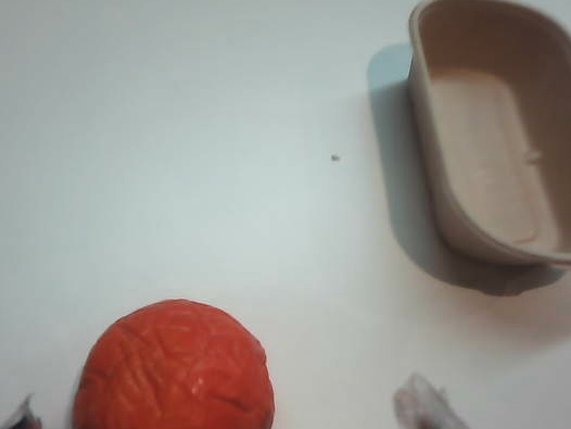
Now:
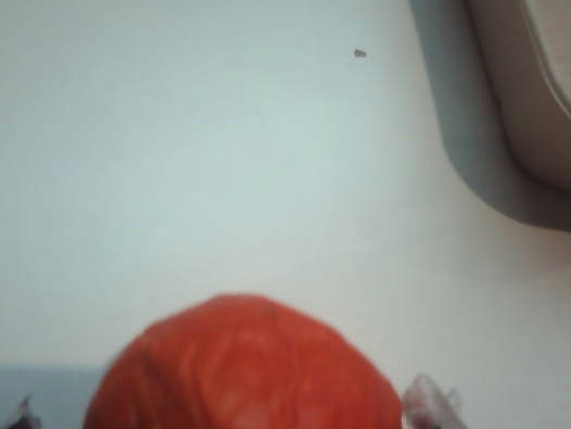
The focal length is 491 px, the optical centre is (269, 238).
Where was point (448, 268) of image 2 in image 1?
[386, 310]
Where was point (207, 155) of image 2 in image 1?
[226, 225]
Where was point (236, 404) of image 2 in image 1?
[233, 364]
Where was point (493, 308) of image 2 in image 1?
[415, 339]
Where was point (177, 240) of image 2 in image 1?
[203, 281]
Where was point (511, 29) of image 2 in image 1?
[433, 152]
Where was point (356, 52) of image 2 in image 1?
[333, 157]
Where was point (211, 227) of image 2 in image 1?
[226, 273]
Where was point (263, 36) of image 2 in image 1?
[269, 145]
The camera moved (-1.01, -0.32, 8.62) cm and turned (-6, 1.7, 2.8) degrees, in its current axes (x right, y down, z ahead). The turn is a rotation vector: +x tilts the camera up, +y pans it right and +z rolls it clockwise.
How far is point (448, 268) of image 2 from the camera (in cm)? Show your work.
Same point in image 1: (386, 310)
Lens distortion: small
Corrected for the turn = (386, 310) rotated by (6, -1.7, -2.8) degrees = (372, 252)
Disparity in x = 372 - 448 = -76 px
Pixels from centre = 372 - 269 = 103 px
Depth = (focal length * move right - pixels from centre * move ahead) / disparity = (491 * (-1.01) - 103 * 8.62) / (-76) = (-495.91 - 887.86) / (-76) = -1383.77 / (-76) = 18.2 cm
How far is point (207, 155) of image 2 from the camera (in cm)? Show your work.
Same point in image 1: (226, 225)
Lens distortion: small
Corrected for the turn = (226, 225) rotated by (6, -1.7, -2.8) degrees = (209, 176)
Disparity in y = 176 - 155 = 21 px
Pixels from centre = 176 - 238 = -62 px
Depth = (focal length * move down - pixels from centre * move ahead) / disparity = (491 * (-0.32) - (-62) * 8.62) / 21 = (-157.12 - (-534.44)) / 21 = 377.32 / 21 = 18.0 cm
